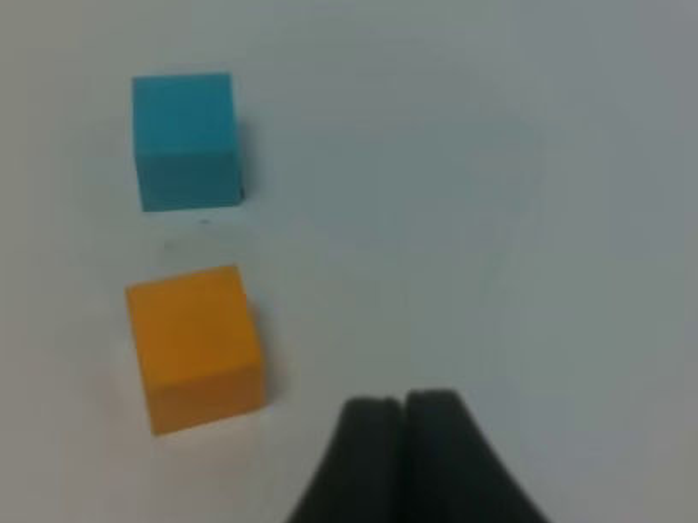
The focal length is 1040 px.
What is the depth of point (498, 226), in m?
0.45
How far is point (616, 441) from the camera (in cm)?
39.1
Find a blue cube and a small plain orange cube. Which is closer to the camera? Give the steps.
Blue cube: at (182, 115), depth: about 42.0 cm
Small plain orange cube: at (202, 363), depth: about 35.1 cm
Depths: 35.1 < 42.0
Closer to the camera: small plain orange cube
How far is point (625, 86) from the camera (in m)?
0.51
